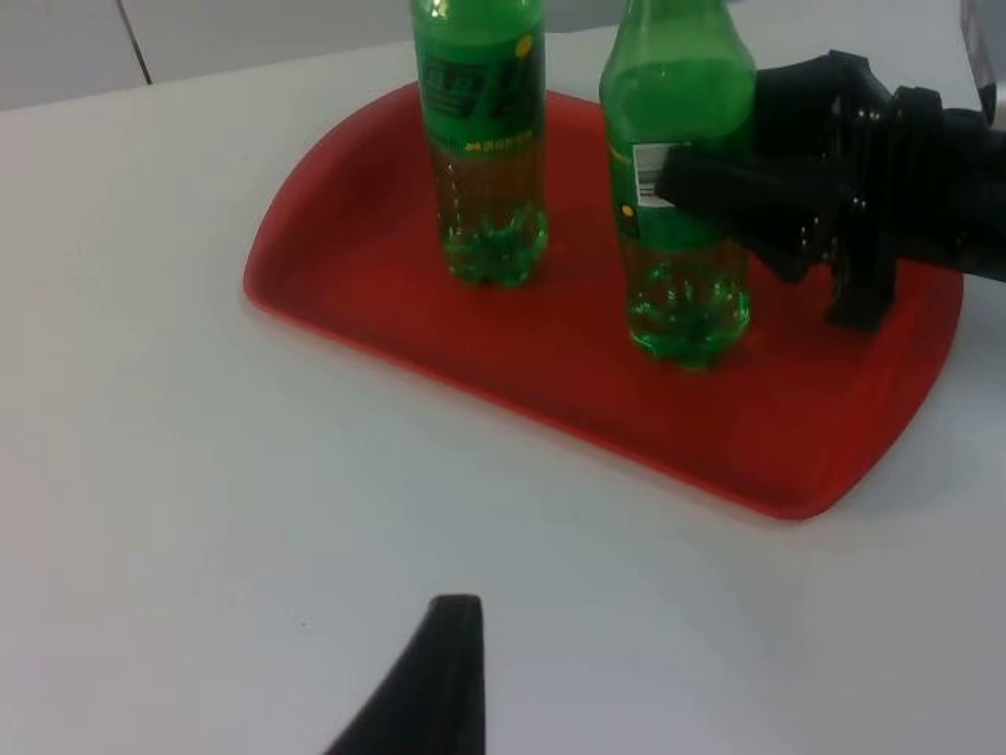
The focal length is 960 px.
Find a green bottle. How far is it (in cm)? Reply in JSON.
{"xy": [480, 47], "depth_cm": 43.6}
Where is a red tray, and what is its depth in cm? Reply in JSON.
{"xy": [777, 431], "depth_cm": 48.4}
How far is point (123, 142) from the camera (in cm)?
66.2
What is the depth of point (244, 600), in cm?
43.6
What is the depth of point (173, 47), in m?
0.69
